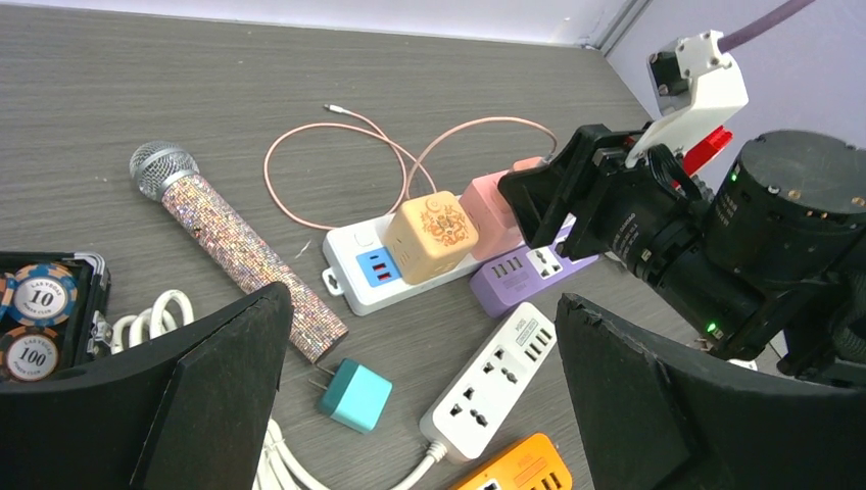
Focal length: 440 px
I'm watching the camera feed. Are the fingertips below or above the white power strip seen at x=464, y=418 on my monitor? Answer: above
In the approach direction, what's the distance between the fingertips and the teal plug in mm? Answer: 45
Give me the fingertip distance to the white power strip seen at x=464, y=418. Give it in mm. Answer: 232
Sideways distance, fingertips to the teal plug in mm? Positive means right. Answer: -55
